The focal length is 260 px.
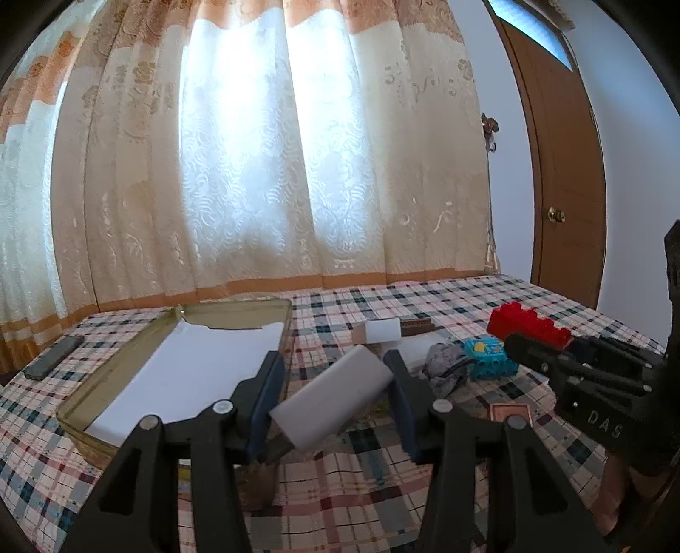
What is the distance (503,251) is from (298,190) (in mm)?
653

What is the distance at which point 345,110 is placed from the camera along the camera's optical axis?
1.454 ft

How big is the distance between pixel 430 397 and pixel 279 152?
504 mm

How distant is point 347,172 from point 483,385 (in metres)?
0.453

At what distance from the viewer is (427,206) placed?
1.803 ft

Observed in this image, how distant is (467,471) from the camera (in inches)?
1.89

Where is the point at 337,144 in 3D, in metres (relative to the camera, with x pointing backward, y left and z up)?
(-0.470, -0.009, 0.298)

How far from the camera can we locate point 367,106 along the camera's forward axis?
1.517ft

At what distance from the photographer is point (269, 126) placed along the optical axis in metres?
0.435

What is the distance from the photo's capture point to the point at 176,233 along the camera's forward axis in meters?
0.464

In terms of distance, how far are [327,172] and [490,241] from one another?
0.520 meters

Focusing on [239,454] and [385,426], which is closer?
[239,454]

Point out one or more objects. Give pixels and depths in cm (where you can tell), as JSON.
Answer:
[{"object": "white rectangular block", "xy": [332, 404], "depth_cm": 8.7}, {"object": "phone", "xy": [53, 357]}, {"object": "brown bar", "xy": [419, 326], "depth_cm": 35.0}, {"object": "white roll", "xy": [383, 332], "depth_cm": 27.3}, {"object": "open gold tin", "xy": [238, 305], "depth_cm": 37.8}, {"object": "red brick", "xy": [529, 326], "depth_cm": 13.2}]

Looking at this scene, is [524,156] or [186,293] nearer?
[186,293]

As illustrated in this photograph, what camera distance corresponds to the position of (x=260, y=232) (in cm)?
52.4

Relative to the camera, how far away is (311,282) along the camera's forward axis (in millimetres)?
569

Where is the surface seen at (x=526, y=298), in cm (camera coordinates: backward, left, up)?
(-45.4, -42.5, -1.7)

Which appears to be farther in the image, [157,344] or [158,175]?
[158,175]
